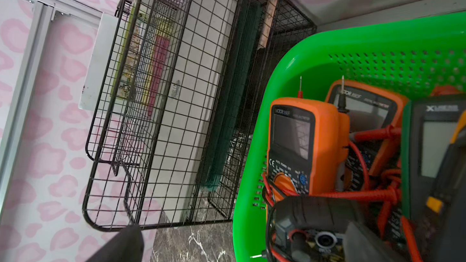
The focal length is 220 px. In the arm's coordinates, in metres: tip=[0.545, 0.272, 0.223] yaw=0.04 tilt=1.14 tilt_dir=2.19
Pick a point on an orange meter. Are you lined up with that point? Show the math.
Orange meter: pixel (308, 127)
Where the gripper would land if lowered vertically: (328, 231)
Gap right in the picture ≈ -0.018 m
Gap up in the picture ≈ 0.074 m
Picture right, in the arm's axes = (cos(yaw), sin(yaw)) = (cos(0.04), sin(0.04)) = (0.999, 0.040)
Picture up, in the arm's axes = (-sin(yaw), cos(yaw)) = (-0.040, 0.999)
Move = gap right · picture right + gap up · picture up = -0.018 · (0.999, 0.040) + 0.074 · (-0.040, 0.999) = (-0.021, 0.073) m
New position = tip + move = (0.545, 0.272) + (-0.021, 0.073) = (0.524, 0.345) m
Length of the move = √((-0.021)² + 0.073²) = 0.076 m
Lined up (within 0.02 m)? 0.076 ≥ 0.02, so no
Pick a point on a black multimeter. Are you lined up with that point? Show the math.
Black multimeter: pixel (433, 114)
Where the gripper would land if lowered vertically: (328, 231)
Gap right in the picture ≈ 0.062 m
Gap up in the picture ≈ 0.067 m
Picture right, in the arm's axes = (cos(yaw), sin(yaw)) = (cos(0.04), sin(0.04)) = (0.999, 0.040)
Picture up, in the arm's axes = (-sin(yaw), cos(yaw)) = (-0.040, 0.999)
Move = gap right · picture right + gap up · picture up = 0.062 · (0.999, 0.040) + 0.067 · (-0.040, 0.999) = (0.059, 0.069) m
New position = tip + move = (0.545, 0.272) + (0.059, 0.069) = (0.604, 0.341) m
Length of the move = √(0.059² + 0.069²) = 0.091 m
Lined up (within 0.02 m)? 0.091 ≥ 0.02, so no
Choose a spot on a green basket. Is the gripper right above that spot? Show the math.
Green basket: pixel (465, 50)
Where the gripper would land if lowered vertically: (328, 231)
Gap right in the picture ≈ 0.086 m
Gap up in the picture ≈ 0.104 m
Picture right, in the arm's axes = (cos(yaw), sin(yaw)) = (cos(0.04), sin(0.04)) = (0.999, 0.040)
Picture up, in the arm's axes = (-sin(yaw), cos(yaw)) = (-0.040, 0.999)
Move = gap right · picture right + gap up · picture up = 0.086 · (0.999, 0.040) + 0.104 · (-0.040, 0.999) = (0.082, 0.107) m
New position = tip + move = (0.545, 0.272) + (0.082, 0.107) = (0.627, 0.379) m
Length of the move = √(0.082² + 0.107²) = 0.135 m
Lined up (within 0.02 m)? 0.135 ≥ 0.02, so no
